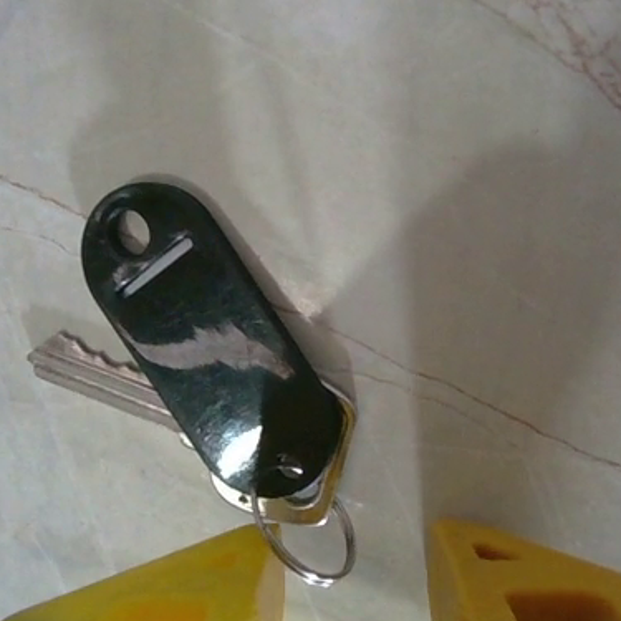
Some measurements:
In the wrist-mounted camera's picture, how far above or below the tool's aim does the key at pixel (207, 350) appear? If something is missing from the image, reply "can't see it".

29mm up

